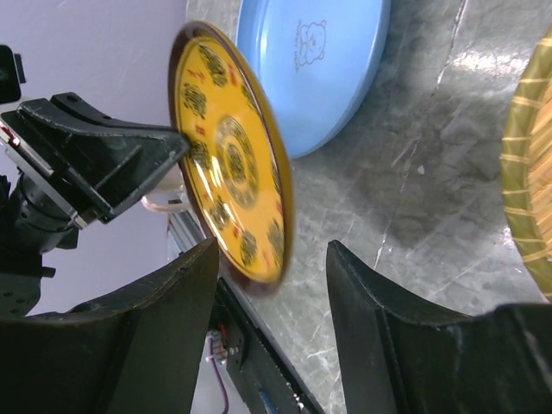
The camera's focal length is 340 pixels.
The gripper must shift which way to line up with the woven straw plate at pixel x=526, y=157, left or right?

right

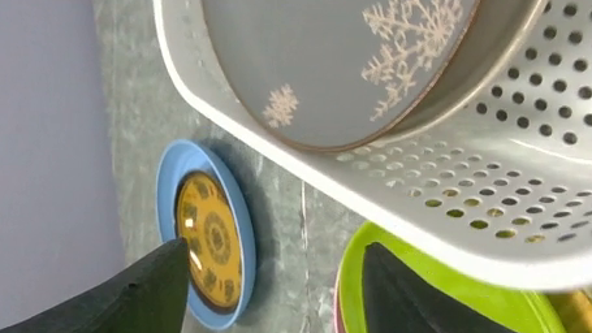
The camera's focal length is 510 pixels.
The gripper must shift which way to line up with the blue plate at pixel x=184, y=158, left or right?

left

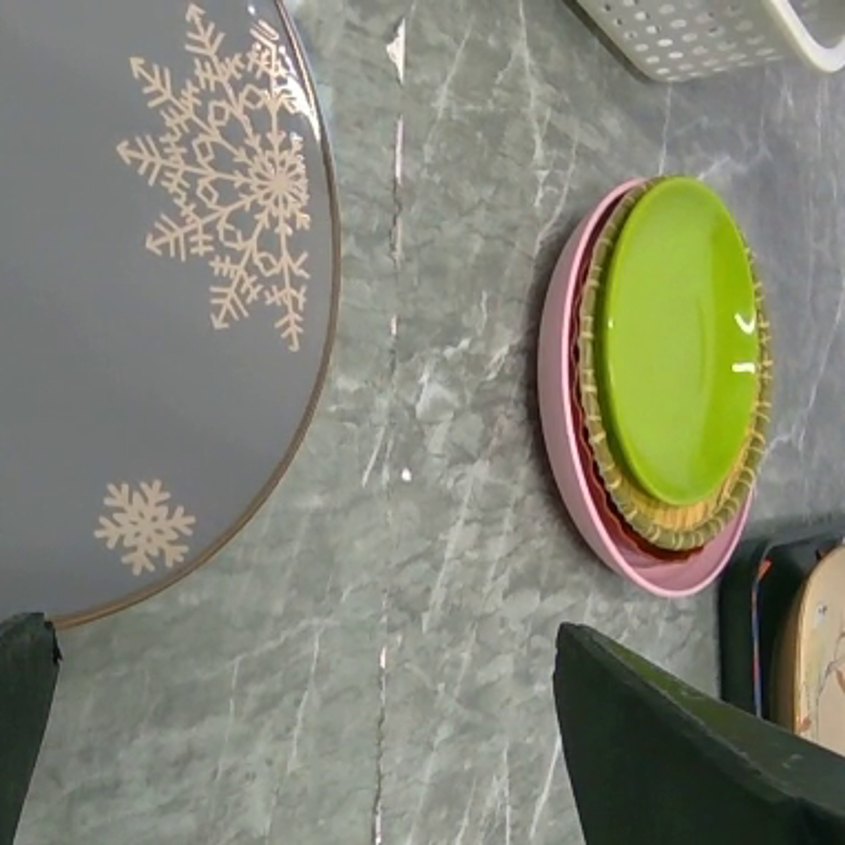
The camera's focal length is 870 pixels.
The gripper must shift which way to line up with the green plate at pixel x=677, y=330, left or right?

right

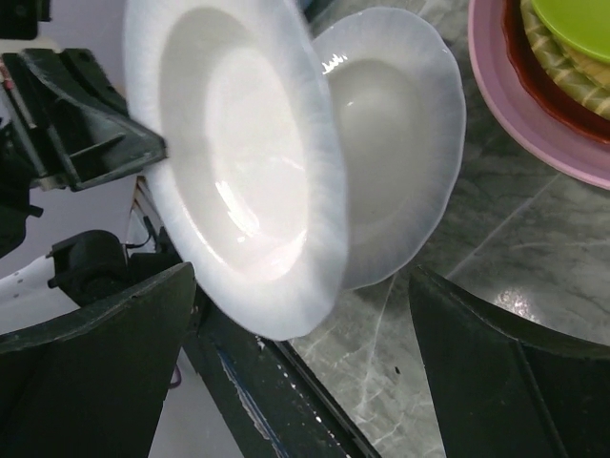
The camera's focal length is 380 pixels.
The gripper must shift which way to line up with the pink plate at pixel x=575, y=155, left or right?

right

